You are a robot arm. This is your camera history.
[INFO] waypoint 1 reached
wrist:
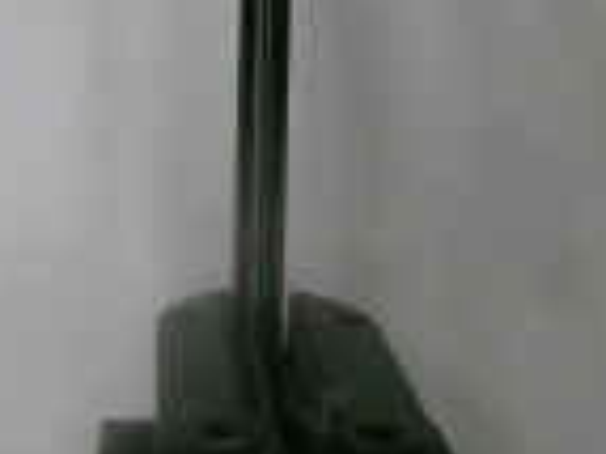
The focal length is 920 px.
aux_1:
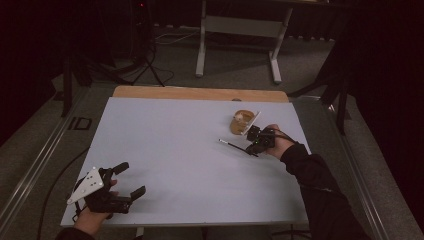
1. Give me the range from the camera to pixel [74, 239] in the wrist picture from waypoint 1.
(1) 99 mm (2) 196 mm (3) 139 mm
3
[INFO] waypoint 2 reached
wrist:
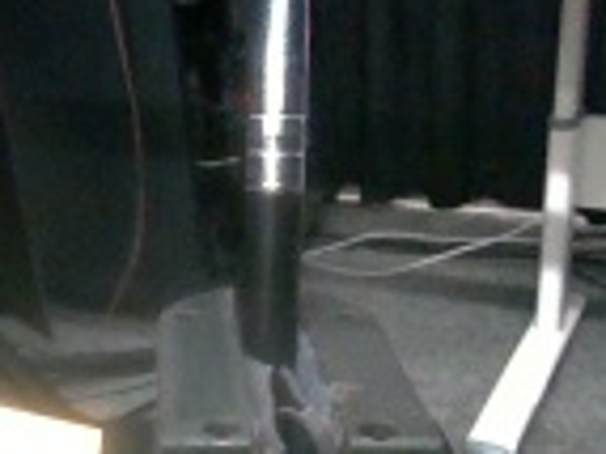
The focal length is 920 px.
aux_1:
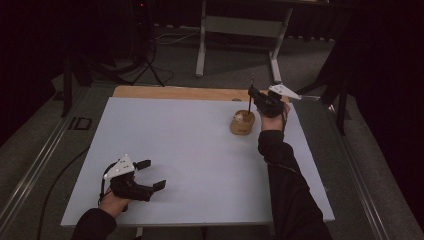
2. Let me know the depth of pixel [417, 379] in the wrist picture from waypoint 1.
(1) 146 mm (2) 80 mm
1
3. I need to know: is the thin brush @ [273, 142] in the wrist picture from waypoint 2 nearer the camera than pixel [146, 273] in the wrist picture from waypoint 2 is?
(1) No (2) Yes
2
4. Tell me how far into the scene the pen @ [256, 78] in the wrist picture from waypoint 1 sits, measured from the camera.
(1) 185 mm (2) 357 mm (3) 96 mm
3
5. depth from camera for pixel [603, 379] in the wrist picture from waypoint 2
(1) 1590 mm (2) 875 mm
1
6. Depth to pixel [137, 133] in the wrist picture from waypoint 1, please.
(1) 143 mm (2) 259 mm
1
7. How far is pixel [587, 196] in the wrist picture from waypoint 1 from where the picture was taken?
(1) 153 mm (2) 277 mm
1
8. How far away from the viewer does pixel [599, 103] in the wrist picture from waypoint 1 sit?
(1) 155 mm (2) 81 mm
1
